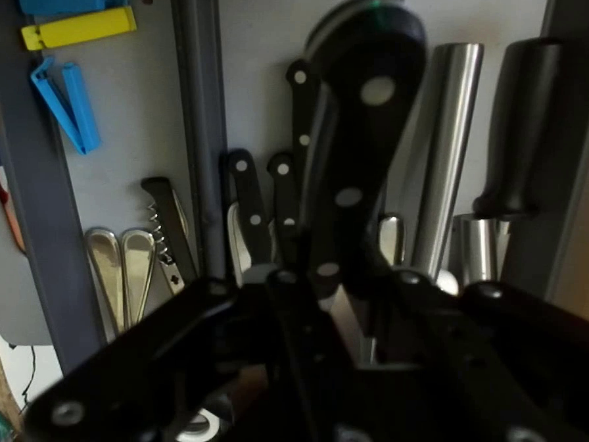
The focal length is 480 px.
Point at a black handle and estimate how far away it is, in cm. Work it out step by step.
Position in the image: (532, 54)
Endpoints: (501, 219), (533, 39)
Span in pixels = sqrt((533 - 501)^2 + (219 - 39)^2) = 183 px
Real span: about 11.1 cm
Depth = focal length * real span / span in pixels = 480 * 11.1 / 183 = 29.1 cm
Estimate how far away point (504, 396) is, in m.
0.08
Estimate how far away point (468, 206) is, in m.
0.33
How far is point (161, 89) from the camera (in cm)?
30.5
